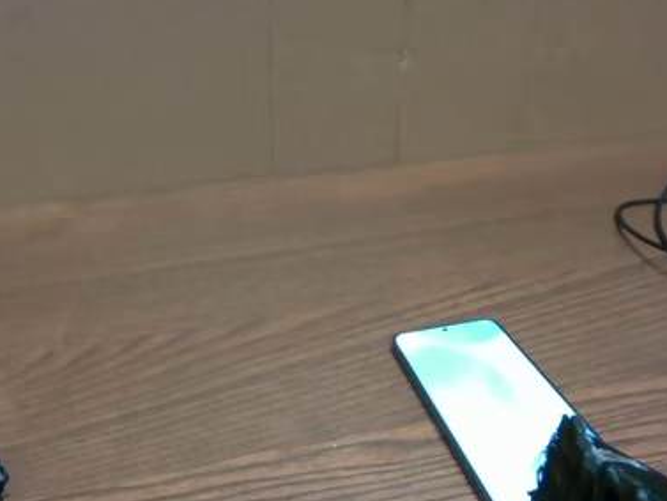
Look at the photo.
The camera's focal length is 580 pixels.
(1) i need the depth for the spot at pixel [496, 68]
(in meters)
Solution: 0.657 m.
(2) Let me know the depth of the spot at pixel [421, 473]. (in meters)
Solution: 0.296 m.
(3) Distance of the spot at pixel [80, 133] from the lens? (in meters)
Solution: 0.544 m.
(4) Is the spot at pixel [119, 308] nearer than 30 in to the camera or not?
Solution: Yes.
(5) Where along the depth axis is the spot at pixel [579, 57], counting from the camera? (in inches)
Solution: 26.9 in.
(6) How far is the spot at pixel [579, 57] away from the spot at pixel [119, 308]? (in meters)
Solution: 0.580 m.
